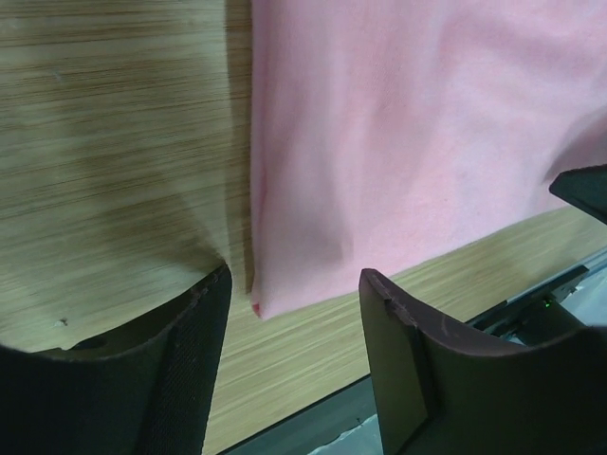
Query: Along the viewing direction, how far away is pixel (192, 51), in cm? Digits only.
Result: 9.2
Query: What distance separates pixel (346, 237) from the camera, in cm? Digits only.
Result: 15.6
Query: Give me the depth of pixel (297, 80). I need it in cm. Digits only.
Result: 10.3
Query: Distance to pixel (360, 398) exceeds distance to pixel (500, 198) by how much, in cm? Digits only.
Result: 15.2
Query: which is deeper pixel (191, 235) or pixel (107, 39)
Result: pixel (191, 235)
Query: Work out how far pixel (360, 398) is from pixel (500, 198). I need it in cm. Digits only.
Result: 23.9
